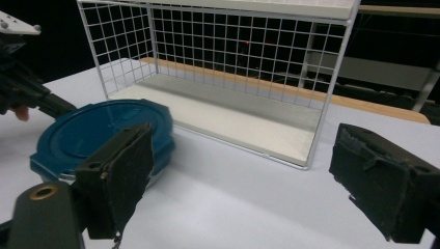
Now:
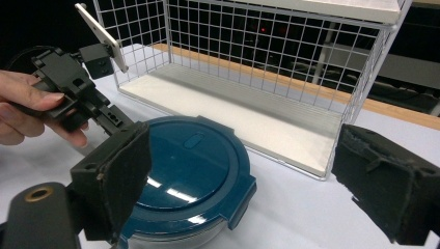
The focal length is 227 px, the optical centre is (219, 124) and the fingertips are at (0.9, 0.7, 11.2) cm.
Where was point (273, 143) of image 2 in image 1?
[257, 139]
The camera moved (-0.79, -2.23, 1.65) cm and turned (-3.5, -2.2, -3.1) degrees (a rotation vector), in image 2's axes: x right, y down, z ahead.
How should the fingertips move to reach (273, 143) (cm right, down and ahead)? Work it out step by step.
In image 1: (257, 139)
Lens distortion: small
Corrected for the turn = (257, 139) rotated by (3.5, 2.2, 3.1) degrees = (265, 127)
Parallax in y = 127 − 143 = -16 px
Pixels from centre = 127 − 124 = 3 px
Depth = (focal length × move down − pixels from centre × move ahead) / parallax = (227 × (-2.23) − 3 × 1.65) / (-16) = (-506.21 − 4.95) / (-16) = -511.16 / (-16) = 31.9 cm
Right of the camera = (x − centre x) × depth / focal length = (273 − 219) × 31.9 / 227 = 7.6 cm
Down from the camera = (y − centre y) × depth / focal length = (143 − 124) × 31.9 / 227 = 2.7 cm
Offset = (right, down, depth) − fingertips = (7.6, 2.7, 31.9) − (0.9, 0.7, 11.2) = (6.7, 2.0, 20.7) cm
Between the fingers? no
